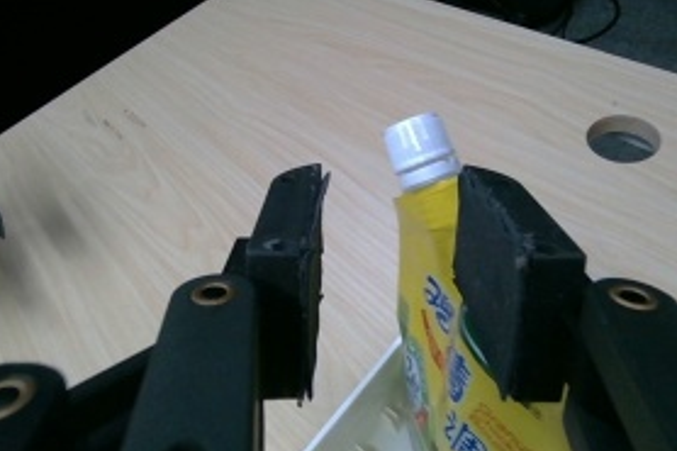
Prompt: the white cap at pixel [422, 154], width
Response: To fit around the white cap at pixel [422, 154], the fingers should spread 0.019 metres.

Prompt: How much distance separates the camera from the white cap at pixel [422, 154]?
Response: In this image, the depth of the white cap at pixel [422, 154] is roughly 0.158 metres.

